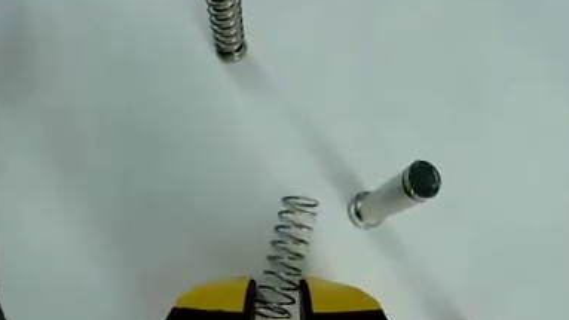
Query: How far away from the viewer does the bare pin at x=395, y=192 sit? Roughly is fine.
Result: 9 centimeters
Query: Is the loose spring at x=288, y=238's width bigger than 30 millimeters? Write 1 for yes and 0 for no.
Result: 0
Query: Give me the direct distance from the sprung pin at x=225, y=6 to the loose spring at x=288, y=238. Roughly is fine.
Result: 10 centimeters
